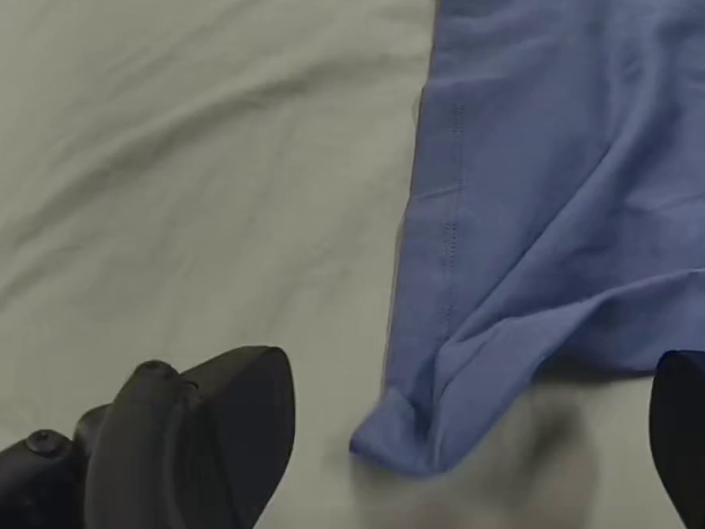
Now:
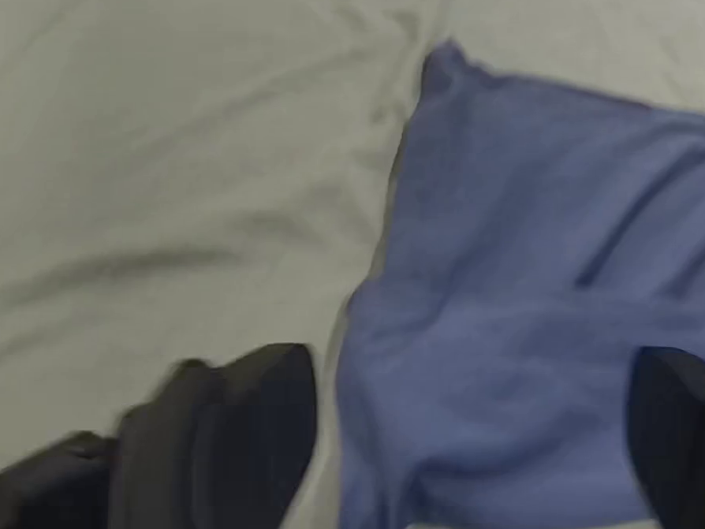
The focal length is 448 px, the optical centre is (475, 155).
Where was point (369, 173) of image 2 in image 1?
[398, 24]
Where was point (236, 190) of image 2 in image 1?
[249, 70]
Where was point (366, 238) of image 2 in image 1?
[398, 87]
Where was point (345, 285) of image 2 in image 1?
[376, 140]
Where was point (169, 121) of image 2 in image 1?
[179, 31]
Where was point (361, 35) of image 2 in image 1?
out of view
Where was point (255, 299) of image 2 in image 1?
[269, 172]
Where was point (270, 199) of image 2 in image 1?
[286, 70]
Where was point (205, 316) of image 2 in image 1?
[212, 201]
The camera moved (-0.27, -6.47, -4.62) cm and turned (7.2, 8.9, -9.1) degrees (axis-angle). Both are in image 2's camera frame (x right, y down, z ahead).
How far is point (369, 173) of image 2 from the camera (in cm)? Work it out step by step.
Same point in image 1: (398, 24)
Lens distortion: small
Without the rotation = (398, 24) rotated by (-7.2, -8.9, 9.1) degrees = (345, 64)
Parallax in y = 64 - 173 = -109 px
Pixels from centre = 64 - 155 = -91 px
Depth = (focal length * move down - pixels from centre * move ahead) / parallax = (448 * (-6.47) - (-91) * (-4.62)) / (-109) = (-2898.56 - 420.42) / (-109) = -3318.98 / (-109) = 30.4 cm
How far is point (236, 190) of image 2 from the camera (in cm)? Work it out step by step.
Same point in image 1: (249, 70)
Lens distortion: too large to triangulate
Estimated depth: about 26.0 cm
